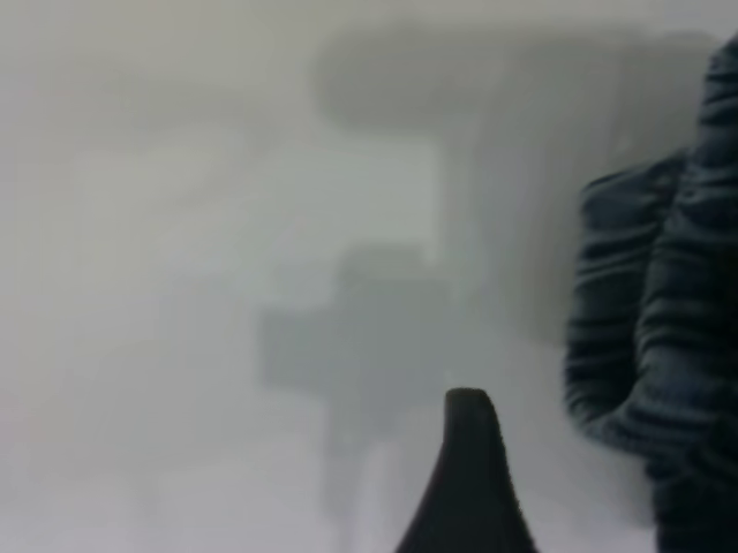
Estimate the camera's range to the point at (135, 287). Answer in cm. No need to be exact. It's about 21 cm away.
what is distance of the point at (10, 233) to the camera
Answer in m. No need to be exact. Looks like 0.21 m.
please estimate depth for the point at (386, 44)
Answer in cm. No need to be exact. Roughly 20 cm from the viewpoint.
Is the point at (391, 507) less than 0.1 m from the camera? no
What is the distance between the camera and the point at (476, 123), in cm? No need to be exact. I'd say 20 cm.
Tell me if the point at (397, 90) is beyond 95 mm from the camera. yes
